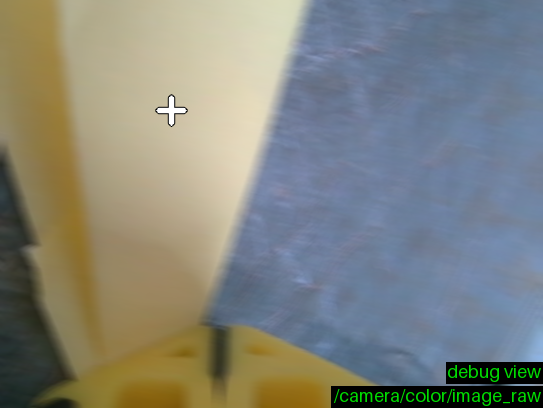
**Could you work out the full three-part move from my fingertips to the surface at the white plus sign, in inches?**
0.3 to the left, 2.0 up and 0.0 back

